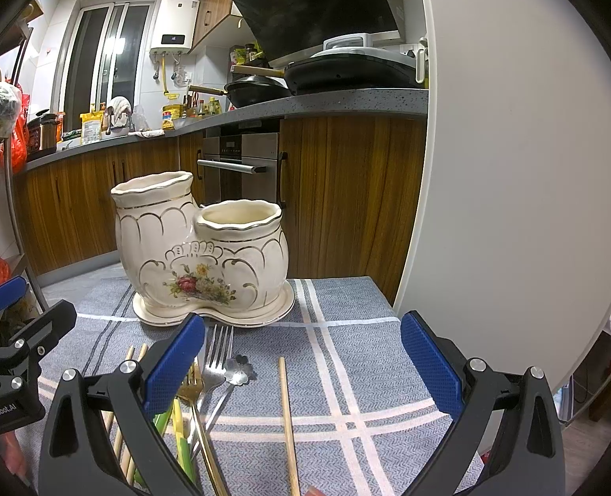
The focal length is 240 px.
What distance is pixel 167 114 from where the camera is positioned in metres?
1.413

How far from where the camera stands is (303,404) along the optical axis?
16.6cm

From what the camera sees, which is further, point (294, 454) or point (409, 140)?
point (409, 140)

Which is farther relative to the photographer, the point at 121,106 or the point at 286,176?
the point at 121,106

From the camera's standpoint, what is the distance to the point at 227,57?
57.23 inches

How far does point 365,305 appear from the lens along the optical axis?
288 millimetres

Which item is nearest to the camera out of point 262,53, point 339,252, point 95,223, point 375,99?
point 375,99

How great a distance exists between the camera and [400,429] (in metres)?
0.140

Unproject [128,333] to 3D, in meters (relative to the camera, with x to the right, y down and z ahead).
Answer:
(-0.195, 0.095, 0.205)

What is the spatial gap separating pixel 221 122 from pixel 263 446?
89.6 centimetres

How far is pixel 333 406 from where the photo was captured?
0.165m

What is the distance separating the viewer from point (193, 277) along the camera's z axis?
0.656 feet

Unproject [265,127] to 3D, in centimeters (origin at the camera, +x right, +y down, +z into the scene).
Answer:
(-12.3, -37.0, 67.9)

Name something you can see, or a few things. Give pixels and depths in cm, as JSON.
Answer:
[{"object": "silver metal fork", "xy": [218, 352], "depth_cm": 20.7}, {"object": "flower-shaped bowl", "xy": [237, 374], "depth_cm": 18.7}]

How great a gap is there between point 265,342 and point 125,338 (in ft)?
0.521

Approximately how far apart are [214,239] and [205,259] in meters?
0.020

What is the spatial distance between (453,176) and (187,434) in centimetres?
34.5

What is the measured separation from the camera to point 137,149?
110.7cm
